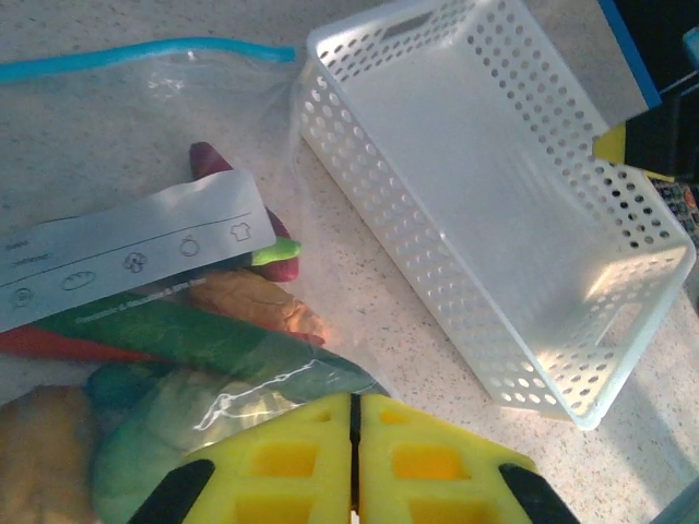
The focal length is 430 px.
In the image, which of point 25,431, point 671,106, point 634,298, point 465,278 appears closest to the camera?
point 25,431

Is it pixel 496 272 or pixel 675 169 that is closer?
pixel 675 169

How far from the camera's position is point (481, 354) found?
13.28 inches

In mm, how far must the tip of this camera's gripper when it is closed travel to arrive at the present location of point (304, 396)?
133

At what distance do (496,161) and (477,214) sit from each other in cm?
7.3

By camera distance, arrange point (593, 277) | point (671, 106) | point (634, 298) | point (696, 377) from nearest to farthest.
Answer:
1. point (671, 106)
2. point (634, 298)
3. point (593, 277)
4. point (696, 377)

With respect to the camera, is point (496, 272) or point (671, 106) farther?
point (496, 272)

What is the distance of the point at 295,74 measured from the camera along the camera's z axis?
1.233 feet

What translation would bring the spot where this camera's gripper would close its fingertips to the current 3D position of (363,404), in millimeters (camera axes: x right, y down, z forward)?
(1, -7, -11)

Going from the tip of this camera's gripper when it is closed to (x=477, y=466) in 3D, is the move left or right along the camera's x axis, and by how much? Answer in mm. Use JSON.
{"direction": "right", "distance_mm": 18}

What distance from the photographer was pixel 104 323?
0.671 feet

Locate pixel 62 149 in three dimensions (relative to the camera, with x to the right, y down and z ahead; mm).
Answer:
(-192, -75, 282)

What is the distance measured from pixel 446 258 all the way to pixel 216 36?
264 mm

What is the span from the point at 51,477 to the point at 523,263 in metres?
0.397

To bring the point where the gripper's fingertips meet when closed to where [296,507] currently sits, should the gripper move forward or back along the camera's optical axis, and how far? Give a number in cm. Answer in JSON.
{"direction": "back", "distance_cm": 3.5}

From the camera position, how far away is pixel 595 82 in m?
0.576

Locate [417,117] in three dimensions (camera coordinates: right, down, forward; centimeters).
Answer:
(6.7, -14.1, 41.6)

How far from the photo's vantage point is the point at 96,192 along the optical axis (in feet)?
0.929

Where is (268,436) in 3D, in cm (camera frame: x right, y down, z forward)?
(-1.4, 2.9, 7.1)

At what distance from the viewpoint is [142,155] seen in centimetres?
30.2

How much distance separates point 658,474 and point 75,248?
0.538 meters

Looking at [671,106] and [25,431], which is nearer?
[25,431]

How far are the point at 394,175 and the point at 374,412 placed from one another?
229 millimetres

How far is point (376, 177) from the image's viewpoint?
1.017 ft

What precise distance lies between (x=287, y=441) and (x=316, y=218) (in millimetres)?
282

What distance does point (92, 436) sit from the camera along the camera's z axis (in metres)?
0.208

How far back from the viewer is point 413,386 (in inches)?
13.33
